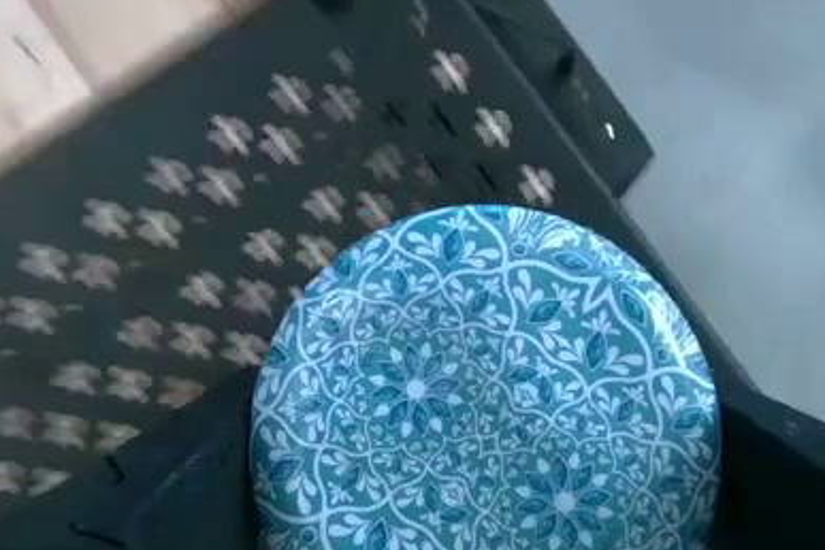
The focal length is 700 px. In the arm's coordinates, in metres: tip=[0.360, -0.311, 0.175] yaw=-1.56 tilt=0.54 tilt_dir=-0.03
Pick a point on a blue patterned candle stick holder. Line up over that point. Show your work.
Blue patterned candle stick holder: pixel (482, 425)
Going straight down, the gripper lands at: (484, 395)
Offset right in the image ~ -0.003 m
Offset up in the image ~ -0.004 m
Image right, in the arm's axes = (cos(yaw), sin(yaw)) = (cos(-1.56), sin(-1.56)) = (0.011, -1.000)
Image up, in the arm's axes = (-sin(yaw), cos(yaw)) = (1.000, 0.011)
Move = offset right * image right + offset up * image up = -0.003 * (0.011, -1.000) + (-0.004) * (1.000, 0.011) = (-0.004, 0.003) m
Target = tip + move = (0.360, -0.311) + (-0.004, 0.003) = (0.356, -0.308) m
Length of the move = sqrt((-0.004)**2 + 0.003**2) = 0.005 m
Lined up to begin with (within 0.02 m)? 0.005 < 0.02, so yes
